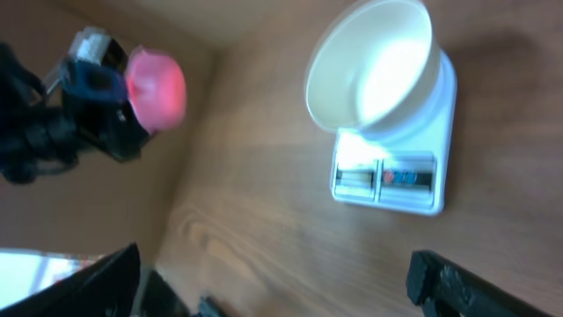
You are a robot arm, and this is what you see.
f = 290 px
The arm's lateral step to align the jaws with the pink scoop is 11.7 cm left.
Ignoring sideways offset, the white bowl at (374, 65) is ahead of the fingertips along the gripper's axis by 33.4 cm.
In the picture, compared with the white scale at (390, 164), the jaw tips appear lower.
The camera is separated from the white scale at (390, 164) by 35.5 cm.
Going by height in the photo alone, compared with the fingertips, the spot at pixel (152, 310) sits lower.
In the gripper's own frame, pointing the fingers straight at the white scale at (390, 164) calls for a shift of 13.7 cm right and 8.3 cm down.
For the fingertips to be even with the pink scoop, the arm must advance 20.0 cm.
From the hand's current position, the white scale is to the right.
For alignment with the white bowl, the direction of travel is right.
